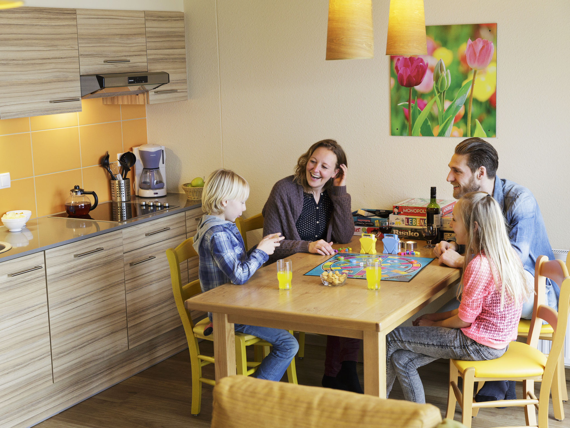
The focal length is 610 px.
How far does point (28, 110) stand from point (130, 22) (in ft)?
3.01

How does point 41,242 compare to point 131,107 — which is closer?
point 41,242

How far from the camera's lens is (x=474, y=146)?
2.83 meters

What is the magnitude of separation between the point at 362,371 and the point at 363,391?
0.52 metres

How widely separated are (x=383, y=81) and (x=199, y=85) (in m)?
1.28

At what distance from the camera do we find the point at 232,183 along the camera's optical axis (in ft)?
8.41

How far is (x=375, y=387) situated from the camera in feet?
6.82

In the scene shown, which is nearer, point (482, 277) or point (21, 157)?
point (482, 277)

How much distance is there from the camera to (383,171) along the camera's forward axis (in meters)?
3.61

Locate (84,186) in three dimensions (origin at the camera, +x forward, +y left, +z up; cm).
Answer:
(383, 126, 17)

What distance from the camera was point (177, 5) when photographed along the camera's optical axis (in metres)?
4.02

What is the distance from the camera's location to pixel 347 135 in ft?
12.1

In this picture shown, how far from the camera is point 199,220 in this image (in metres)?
3.90

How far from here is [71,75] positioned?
3.25 m

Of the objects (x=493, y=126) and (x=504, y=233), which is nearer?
(x=504, y=233)

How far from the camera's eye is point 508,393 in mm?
2943

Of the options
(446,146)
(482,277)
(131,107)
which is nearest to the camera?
(482,277)

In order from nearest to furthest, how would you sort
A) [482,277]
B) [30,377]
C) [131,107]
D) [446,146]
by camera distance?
[482,277]
[30,377]
[446,146]
[131,107]

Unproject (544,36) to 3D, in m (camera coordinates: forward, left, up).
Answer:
(3.12, -1.33, 0.91)

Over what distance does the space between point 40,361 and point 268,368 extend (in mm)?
1155

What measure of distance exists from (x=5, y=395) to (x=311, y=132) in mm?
2204

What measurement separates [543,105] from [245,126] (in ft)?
5.91

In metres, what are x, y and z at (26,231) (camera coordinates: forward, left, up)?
(3.18, 1.35, -0.09)
